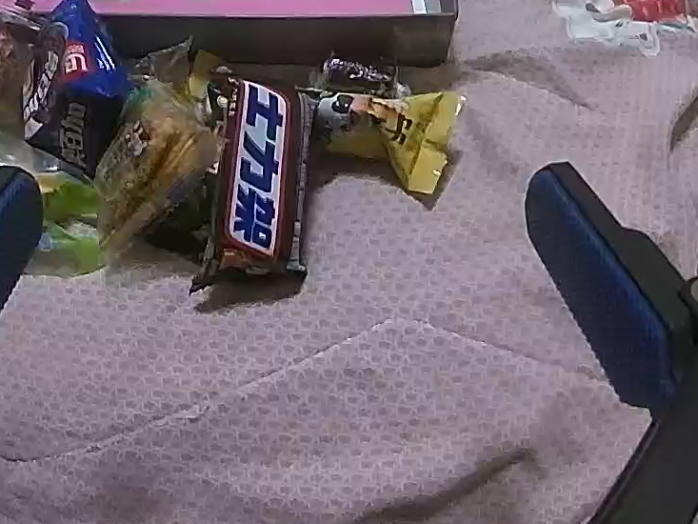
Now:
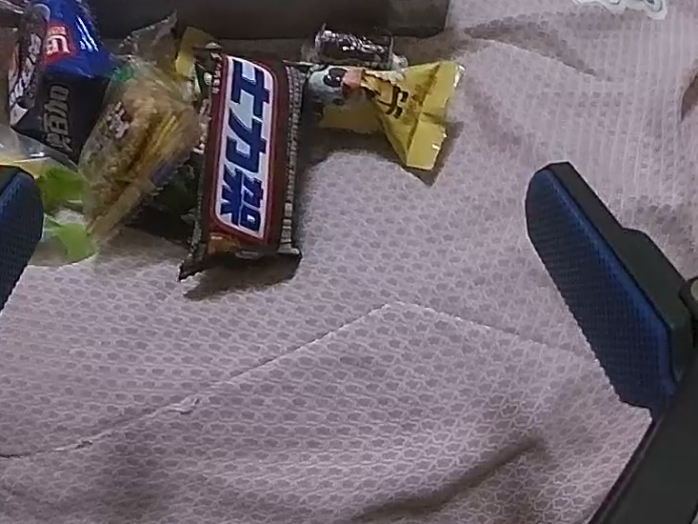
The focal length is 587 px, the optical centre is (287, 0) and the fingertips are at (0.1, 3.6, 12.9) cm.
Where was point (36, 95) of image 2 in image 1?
[52, 111]
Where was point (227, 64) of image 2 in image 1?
[243, 88]
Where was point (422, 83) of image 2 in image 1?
[425, 111]
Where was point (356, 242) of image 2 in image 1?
[360, 261]
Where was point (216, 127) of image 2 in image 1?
[232, 148]
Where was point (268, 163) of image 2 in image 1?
[280, 184]
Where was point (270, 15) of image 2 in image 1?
[279, 41]
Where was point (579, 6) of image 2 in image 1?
[575, 41]
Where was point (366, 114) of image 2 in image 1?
[371, 140]
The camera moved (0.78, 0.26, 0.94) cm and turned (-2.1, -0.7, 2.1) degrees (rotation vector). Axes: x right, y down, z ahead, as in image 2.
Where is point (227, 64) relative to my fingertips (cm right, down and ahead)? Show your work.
Match in image 1: (243, 88)
Lens distortion: small
Without the rotation = (243, 88) rotated by (2.1, 0.7, -2.1) degrees = (253, 67)
Shift in x = 253 - 227 = 26 px
Pixels from centre = 253 - 287 = -34 px
Depth = (focal length * move right - pixels from centre * move ahead) / shift = (587 * 0.78 - (-34) * 0.94) / 26 = (457.86 - (-31.96)) / 26 = 489.82 / 26 = 18.8 cm
Right of the camera = (x - centre x) * depth / focal length = (227 - 287) * 18.8 / 587 = -1.9 cm
Down from the camera = (y - centre y) * depth / focal length = (64 - 0) * 18.8 / 587 = 2.0 cm
From the fingertips = (right, down, depth) - fingertips = (-1.9, 2.0, 18.8) - (0.1, 3.6, 12.9) = (-2.0, -1.6, 5.9) cm
Between the fingers? no
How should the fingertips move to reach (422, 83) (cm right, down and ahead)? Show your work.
Match in image 1: (425, 111)
Lens distortion: too large to triangulate
Depth ~ 20.8 cm
Right of the camera = (x - centre x) * depth / focal length = (422 - 287) * 20.8 / 587 = 4.8 cm
Down from the camera = (y - centre y) * depth / focal length = (83 - 0) * 20.8 / 587 = 2.9 cm
From the fingertips = (right, down, depth) - fingertips = (4.8, 2.9, 20.8) - (0.1, 3.6, 12.9) = (4.7, -0.7, 7.9) cm
Between the fingers? no
